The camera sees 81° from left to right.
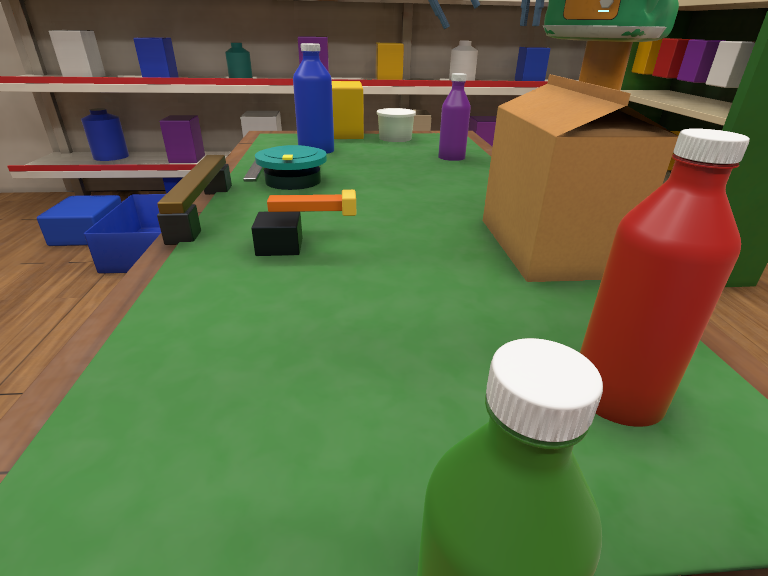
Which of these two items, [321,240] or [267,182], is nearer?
[321,240]

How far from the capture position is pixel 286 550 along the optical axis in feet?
1.031

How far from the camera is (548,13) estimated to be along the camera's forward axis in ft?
3.923

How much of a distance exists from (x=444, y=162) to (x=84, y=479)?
1071 millimetres

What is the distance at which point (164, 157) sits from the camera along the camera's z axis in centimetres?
298.9

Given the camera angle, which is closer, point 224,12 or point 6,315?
point 6,315

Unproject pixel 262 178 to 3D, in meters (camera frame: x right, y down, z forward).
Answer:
(-0.289, -0.260, 1.066)

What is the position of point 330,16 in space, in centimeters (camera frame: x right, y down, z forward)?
(-33.4, -169.4, 279.9)

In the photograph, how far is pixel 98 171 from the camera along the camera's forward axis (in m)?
2.701

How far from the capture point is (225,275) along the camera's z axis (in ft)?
2.147

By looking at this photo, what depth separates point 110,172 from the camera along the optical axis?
2.709 metres

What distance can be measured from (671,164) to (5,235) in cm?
378.4

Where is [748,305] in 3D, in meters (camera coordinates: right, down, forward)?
(1.709, 0.082, 2.103)

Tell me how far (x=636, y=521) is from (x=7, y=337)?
2.242m

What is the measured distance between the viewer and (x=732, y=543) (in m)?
0.324

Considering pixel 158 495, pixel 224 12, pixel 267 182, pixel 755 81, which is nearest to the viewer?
pixel 158 495

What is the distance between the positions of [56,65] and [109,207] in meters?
1.037

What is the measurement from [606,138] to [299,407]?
48.3 centimetres

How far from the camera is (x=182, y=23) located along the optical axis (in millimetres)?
2753

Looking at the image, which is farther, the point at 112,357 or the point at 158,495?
the point at 112,357

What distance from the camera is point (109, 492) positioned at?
351mm

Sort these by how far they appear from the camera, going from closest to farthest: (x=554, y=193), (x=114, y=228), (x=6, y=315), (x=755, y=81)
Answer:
(x=554, y=193)
(x=755, y=81)
(x=6, y=315)
(x=114, y=228)

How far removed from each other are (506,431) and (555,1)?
1.351 metres
